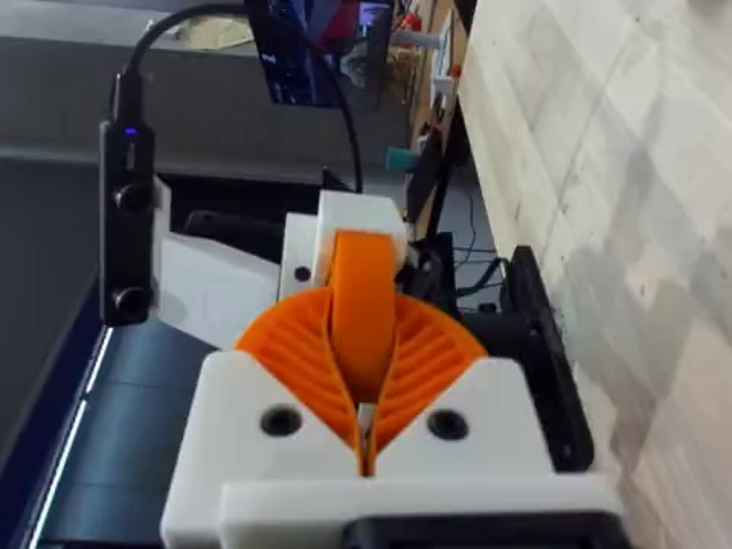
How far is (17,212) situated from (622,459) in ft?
11.25

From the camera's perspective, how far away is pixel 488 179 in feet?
2.06

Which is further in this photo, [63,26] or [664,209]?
[63,26]

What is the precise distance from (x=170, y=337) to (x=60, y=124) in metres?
1.45

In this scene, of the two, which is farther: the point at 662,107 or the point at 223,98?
the point at 223,98

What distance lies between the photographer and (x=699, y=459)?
24.7cm

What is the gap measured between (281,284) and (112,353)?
3.63m

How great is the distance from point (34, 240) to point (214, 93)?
1.25 metres

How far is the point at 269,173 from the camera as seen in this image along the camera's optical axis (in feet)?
10.97

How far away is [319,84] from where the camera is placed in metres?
1.61

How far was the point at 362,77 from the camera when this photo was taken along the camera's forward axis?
5.112 ft

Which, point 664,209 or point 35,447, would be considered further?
point 35,447

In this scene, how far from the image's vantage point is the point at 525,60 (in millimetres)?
528

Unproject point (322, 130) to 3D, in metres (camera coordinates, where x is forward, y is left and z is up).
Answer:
(3.167, 0.250, 0.825)

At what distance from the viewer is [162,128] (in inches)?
122.72

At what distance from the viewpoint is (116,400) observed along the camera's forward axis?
133.59 inches

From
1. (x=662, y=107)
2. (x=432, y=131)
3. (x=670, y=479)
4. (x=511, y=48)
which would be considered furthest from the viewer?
(x=432, y=131)

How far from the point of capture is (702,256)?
0.839 feet

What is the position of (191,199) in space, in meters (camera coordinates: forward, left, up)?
(3.452, 1.095, 0.474)

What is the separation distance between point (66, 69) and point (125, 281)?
3054mm

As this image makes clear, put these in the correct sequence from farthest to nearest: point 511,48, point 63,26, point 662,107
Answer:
1. point 63,26
2. point 511,48
3. point 662,107

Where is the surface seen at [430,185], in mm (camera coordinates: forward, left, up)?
(1460, -168, 234)
